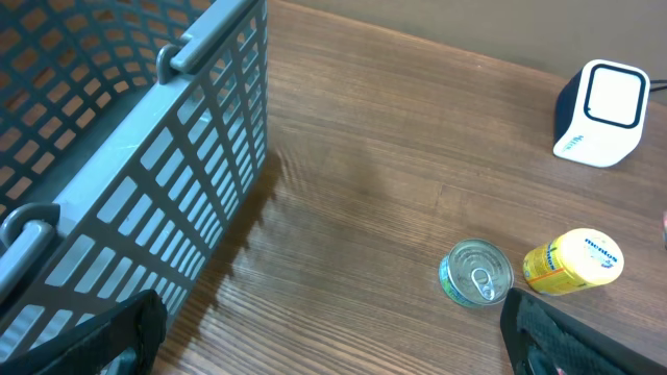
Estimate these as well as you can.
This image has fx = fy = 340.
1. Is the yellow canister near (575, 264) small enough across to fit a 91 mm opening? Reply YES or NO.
YES.
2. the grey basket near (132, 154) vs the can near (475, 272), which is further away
The can.
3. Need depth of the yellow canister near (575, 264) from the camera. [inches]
13.0 in.
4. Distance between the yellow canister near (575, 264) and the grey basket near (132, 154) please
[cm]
38.7 cm.
